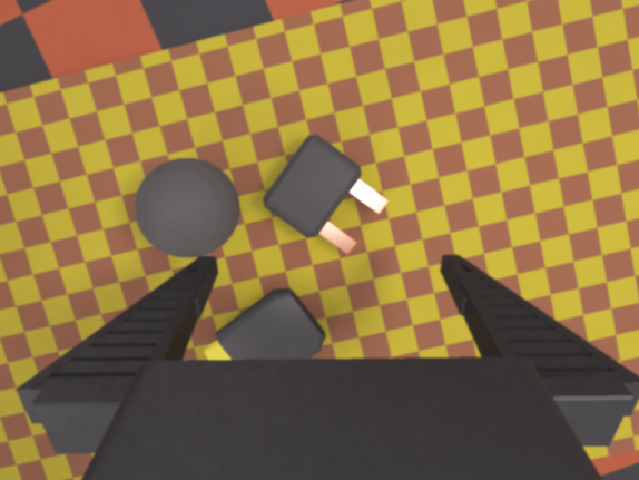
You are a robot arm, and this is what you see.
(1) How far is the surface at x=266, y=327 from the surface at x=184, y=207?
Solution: Around 7 cm
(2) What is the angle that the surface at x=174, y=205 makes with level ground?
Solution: Around 10 deg
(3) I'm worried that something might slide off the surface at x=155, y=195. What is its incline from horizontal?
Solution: Around 25 deg
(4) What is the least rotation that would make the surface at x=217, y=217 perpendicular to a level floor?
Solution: Around 39 deg
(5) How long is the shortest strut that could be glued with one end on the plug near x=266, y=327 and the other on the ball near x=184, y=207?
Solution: Around 3 cm
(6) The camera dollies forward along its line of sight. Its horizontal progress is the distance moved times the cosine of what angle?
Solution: Around 80 deg
